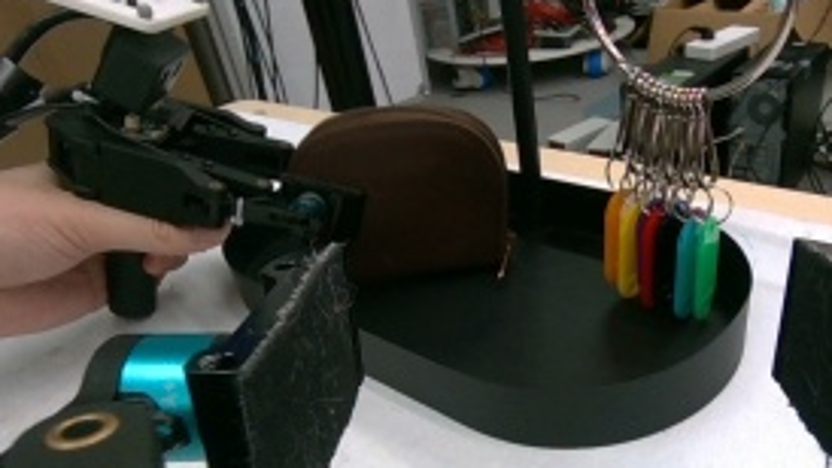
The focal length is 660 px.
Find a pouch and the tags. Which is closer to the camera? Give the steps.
Pouch: at (405, 192), depth: about 32.9 cm
Tags: at (663, 262), depth: about 29.1 cm
Comparison: 29.1 < 32.9
Closer: tags
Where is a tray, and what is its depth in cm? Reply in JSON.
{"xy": [557, 369], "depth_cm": 28.6}
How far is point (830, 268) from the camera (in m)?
0.095
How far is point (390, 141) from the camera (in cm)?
31.5
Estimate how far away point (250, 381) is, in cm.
7.4
